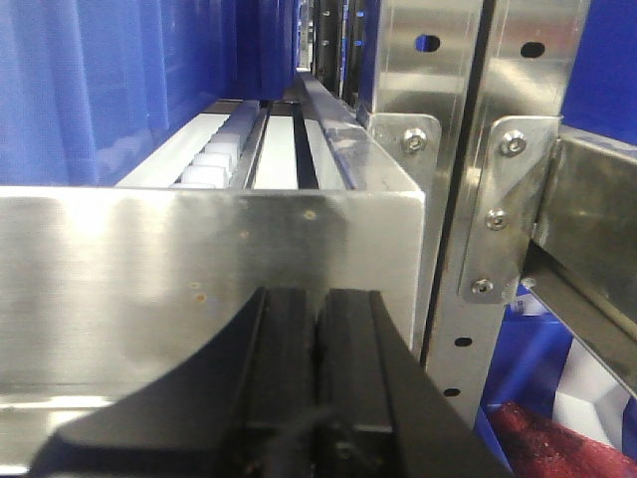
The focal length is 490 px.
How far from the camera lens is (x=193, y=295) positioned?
13.9 cm

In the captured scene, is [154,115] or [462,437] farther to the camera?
[154,115]

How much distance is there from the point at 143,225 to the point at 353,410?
0.291ft

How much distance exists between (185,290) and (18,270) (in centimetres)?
5.3

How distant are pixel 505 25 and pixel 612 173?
0.291ft

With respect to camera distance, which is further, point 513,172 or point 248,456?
point 513,172

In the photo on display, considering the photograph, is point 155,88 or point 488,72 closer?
point 488,72

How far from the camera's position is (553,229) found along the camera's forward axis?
0.930 feet

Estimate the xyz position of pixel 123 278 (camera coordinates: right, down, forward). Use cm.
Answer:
(-5.3, 1.8, 14.3)

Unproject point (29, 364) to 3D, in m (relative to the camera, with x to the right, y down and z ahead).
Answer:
(-0.086, 0.046, 0.153)

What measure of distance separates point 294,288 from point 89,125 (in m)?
0.113

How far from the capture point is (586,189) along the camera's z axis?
0.833ft

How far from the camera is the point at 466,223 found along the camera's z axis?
0.302m

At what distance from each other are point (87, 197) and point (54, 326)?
0.142 ft

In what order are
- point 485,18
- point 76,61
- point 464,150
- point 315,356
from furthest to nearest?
point 464,150 > point 485,18 > point 76,61 > point 315,356

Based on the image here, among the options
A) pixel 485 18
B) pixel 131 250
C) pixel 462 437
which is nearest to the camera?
pixel 462 437

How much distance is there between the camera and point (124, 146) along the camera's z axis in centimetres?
24.5

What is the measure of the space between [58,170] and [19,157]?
0.049ft

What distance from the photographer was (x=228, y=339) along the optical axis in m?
0.091

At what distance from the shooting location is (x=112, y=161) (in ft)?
0.745

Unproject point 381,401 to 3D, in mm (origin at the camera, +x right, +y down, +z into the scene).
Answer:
(11, 28, 74)

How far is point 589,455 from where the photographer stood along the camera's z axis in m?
0.799

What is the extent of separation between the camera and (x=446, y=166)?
28.1 cm
